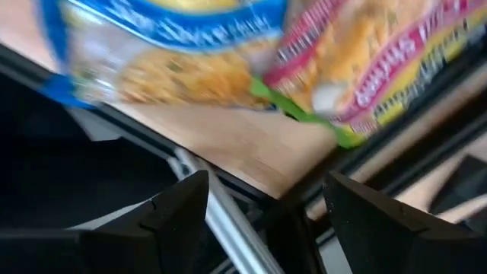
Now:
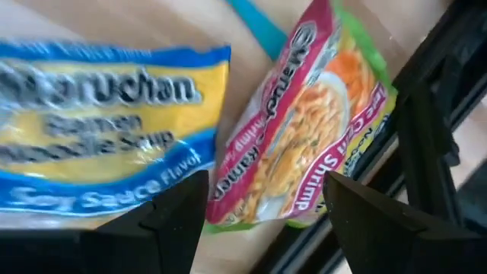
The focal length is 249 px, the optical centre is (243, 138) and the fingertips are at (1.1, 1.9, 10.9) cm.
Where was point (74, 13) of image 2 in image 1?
out of view
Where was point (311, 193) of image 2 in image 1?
[375, 86]
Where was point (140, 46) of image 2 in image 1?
out of view
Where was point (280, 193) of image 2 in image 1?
[340, 78]
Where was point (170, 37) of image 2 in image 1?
out of view
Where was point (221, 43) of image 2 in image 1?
out of view
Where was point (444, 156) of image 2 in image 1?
out of view
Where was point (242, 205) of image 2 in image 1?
[301, 73]
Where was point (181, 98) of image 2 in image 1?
out of view
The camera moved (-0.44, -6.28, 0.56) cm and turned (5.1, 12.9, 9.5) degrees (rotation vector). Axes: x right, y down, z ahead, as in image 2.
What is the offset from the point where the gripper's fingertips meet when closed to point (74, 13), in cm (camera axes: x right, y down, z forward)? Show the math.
Match in image 1: out of view, so can't triangulate
Depth ≈ 11.8 cm
Right of the camera = (x − centre x) × depth / focal length = (74 − 243) × 11.8 / 249 = -8.0 cm
Down from the camera = (y − centre y) × depth / focal length = (13 − 138) × 11.8 / 249 = -5.9 cm
Offset = (right, down, depth) − fingertips = (-8.0, -5.9, 11.8) − (1.1, 1.9, 10.9) = (-9.1, -7.8, 0.9) cm
Between the fingers? no
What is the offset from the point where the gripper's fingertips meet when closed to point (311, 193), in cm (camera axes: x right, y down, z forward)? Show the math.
Match in image 1: (375, 86)
Lens distortion: small
Corrected for the turn = (375, 86) rotated by (-5.1, -12.9, -9.5) degrees = (301, 97)
Parallax in y = 97 − 193 = -96 px
Pixels from centre = 97 − 138 = -41 px
Depth = (focal length × move down − pixels from centre × move ahead) / parallax = (249 × (-6.28) − (-41) × 0.56) / (-96) = (-1563.72 − (-22.96)) / (-96) = -1540.76 / (-96) = 16.0 cm
Right of the camera = (x − centre x) × depth / focal length = (311 − 243) × 16.0 / 249 = 4.4 cm
Down from the camera = (y − centre y) × depth / focal length = (193 − 138) × 16.0 / 249 = 3.5 cm
Offset = (right, down, depth) − fingertips = (4.4, 3.5, 16.0) − (1.1, 1.9, 10.9) = (3.3, 1.6, 5.1) cm
Between the fingers? no
